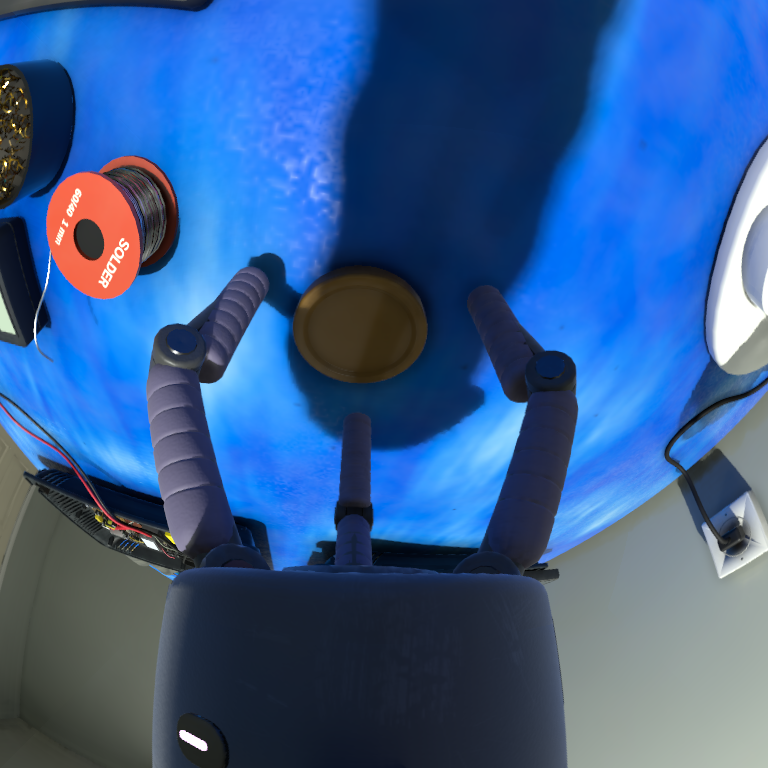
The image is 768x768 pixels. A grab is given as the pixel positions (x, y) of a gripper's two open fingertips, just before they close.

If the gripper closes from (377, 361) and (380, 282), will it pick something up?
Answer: No

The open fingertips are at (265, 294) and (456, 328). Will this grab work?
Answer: Yes

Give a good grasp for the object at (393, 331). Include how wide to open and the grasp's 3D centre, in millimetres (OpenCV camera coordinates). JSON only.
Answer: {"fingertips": [[273, 321], [447, 333]], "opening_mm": 82, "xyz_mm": [-11, -26, 149]}

